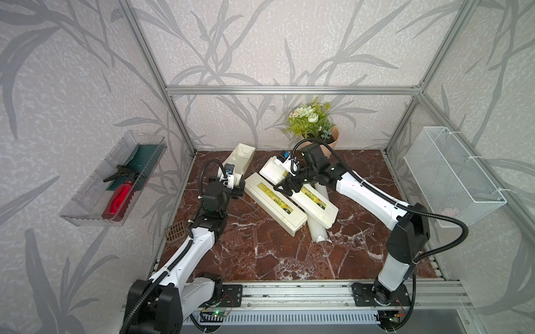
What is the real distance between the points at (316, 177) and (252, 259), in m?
0.465
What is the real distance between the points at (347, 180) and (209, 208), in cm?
40.8
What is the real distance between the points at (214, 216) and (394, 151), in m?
1.084
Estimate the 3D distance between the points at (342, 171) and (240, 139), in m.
0.767
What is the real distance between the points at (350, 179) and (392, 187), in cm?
62.7
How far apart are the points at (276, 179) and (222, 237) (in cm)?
38.4
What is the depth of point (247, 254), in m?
0.852
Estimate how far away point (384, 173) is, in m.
1.127
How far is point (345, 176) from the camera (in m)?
0.575
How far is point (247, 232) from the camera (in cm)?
91.2
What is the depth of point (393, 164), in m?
1.218
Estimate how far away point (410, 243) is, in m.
0.457
